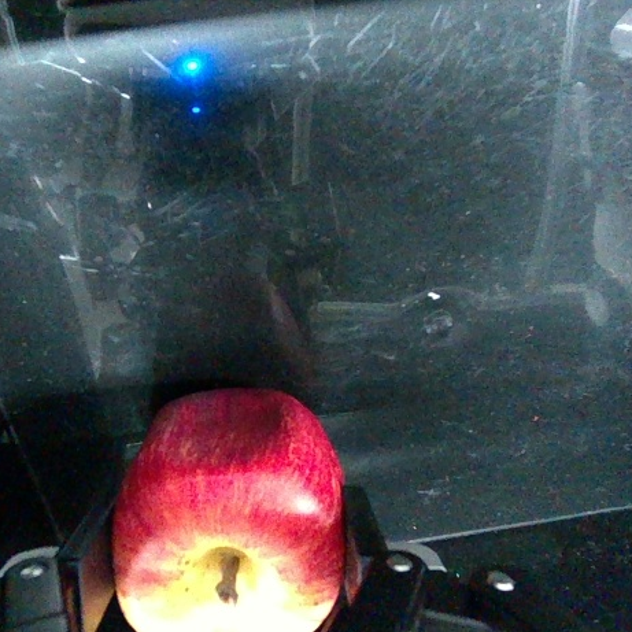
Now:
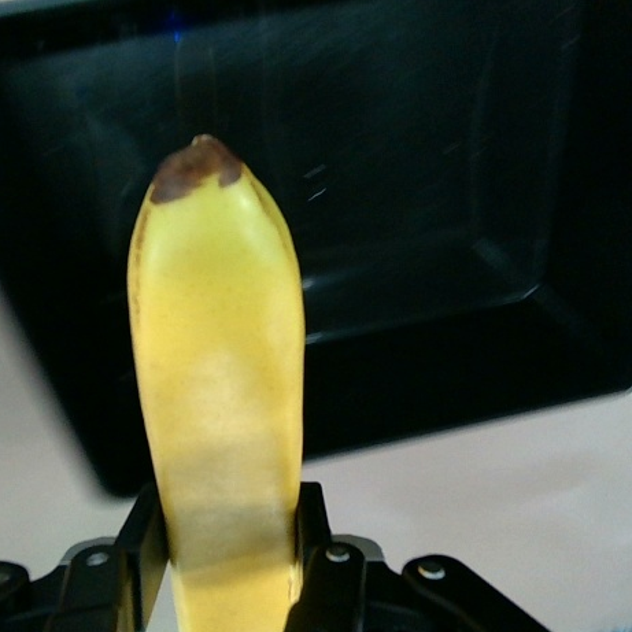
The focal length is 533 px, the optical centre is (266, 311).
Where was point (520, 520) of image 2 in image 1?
out of view
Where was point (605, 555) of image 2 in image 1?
out of view
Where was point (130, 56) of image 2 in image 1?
[107, 73]
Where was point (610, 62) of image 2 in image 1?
out of view
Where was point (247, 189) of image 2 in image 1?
moved
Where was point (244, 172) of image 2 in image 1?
moved
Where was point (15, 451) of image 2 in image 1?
out of view
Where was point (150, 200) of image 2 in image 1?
moved
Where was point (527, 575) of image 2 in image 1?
out of view
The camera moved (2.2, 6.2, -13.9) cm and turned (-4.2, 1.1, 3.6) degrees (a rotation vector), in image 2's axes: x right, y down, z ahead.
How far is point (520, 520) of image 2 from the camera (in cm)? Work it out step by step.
Same point in image 1: out of view, so can't triangulate
Depth by eye ≈ 53.5 cm
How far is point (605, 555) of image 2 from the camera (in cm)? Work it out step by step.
Same point in image 1: out of view, so can't triangulate
Depth by eye ≈ 59.8 cm
